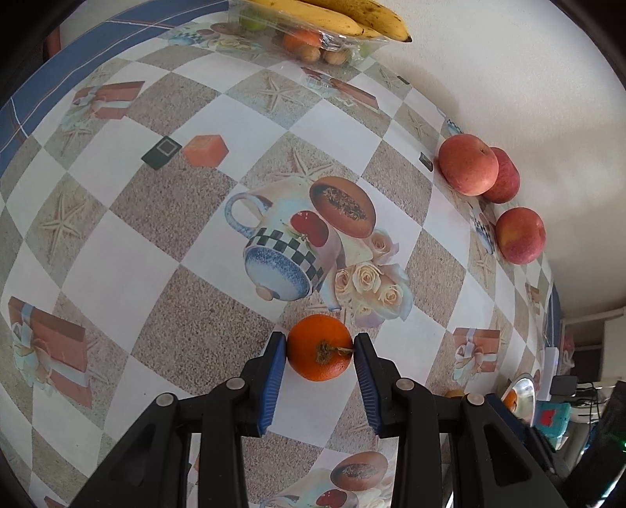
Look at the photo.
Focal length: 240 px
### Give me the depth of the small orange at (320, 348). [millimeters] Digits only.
107

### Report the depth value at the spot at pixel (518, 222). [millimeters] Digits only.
210

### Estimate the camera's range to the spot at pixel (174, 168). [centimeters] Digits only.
11.9

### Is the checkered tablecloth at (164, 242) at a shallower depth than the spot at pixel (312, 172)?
yes

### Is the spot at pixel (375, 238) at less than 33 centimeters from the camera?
yes

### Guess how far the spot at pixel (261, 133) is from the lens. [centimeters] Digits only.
14.5

